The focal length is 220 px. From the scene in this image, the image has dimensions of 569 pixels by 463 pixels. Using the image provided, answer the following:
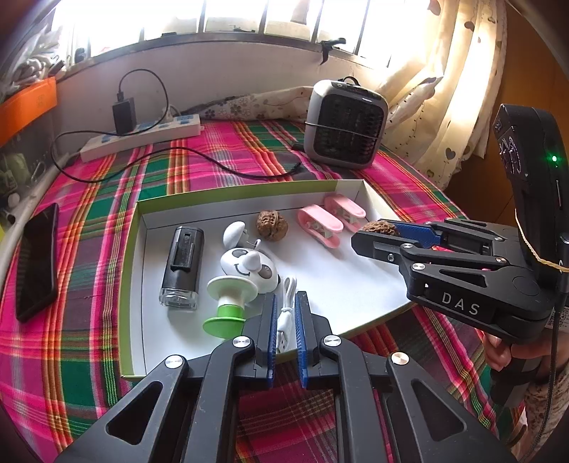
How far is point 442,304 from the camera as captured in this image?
83mm

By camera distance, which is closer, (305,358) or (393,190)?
(305,358)

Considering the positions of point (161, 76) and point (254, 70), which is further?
point (254, 70)

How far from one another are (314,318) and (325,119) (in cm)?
27.7

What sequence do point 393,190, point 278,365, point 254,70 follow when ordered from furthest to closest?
point 254,70 > point 393,190 > point 278,365

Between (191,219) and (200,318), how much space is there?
0.098m

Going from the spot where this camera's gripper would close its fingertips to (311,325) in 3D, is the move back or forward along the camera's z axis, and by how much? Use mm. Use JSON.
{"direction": "back", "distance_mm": 42}

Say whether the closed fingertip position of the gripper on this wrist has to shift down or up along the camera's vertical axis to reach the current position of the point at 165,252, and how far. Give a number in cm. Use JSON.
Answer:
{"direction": "up", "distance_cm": 2.6}

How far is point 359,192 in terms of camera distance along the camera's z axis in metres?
0.246

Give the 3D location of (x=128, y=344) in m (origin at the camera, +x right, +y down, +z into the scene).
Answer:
(-0.091, 0.059, 0.093)

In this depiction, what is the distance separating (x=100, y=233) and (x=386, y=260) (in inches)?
10.48

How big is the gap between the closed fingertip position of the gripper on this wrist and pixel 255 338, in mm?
50

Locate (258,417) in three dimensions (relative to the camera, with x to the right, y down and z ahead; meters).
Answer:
(-0.016, 0.108, 0.102)

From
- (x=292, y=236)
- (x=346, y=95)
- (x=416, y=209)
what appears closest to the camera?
(x=292, y=236)

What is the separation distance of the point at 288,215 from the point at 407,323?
15.7cm

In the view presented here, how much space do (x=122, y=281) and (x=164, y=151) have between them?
0.271 meters

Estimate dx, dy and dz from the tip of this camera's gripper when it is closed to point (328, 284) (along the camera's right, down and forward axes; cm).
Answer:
(3.7, 0.0, 4.6)

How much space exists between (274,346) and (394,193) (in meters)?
0.309

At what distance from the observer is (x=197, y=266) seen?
0.151 meters

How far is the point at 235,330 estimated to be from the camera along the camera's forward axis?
116mm

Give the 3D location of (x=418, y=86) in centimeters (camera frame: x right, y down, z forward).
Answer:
(35.6, -41.3, 38.6)

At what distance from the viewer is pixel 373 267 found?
0.643ft

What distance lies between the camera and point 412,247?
115 mm

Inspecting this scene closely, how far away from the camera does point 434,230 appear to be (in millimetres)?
142

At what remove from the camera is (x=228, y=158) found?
11.69 inches

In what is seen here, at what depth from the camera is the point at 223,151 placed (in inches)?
12.20

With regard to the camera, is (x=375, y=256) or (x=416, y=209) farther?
(x=416, y=209)
